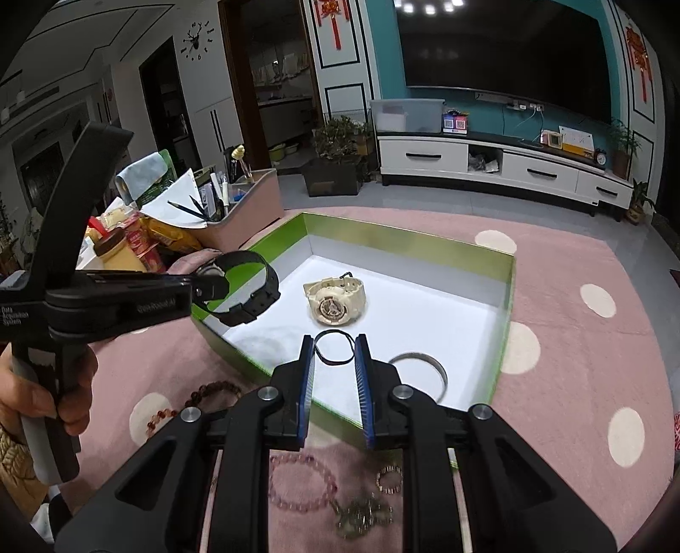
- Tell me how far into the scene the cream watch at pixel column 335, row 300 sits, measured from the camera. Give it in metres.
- approximately 0.259 m
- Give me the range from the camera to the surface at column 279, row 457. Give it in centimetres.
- approximately 17.3 cm
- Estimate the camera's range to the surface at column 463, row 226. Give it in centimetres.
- approximately 39.5 cm
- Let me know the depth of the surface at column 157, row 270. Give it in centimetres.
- approximately 41.4 cm
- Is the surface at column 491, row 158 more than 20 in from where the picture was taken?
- yes
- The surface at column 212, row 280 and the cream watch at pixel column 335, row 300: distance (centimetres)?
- approximately 12.3 cm
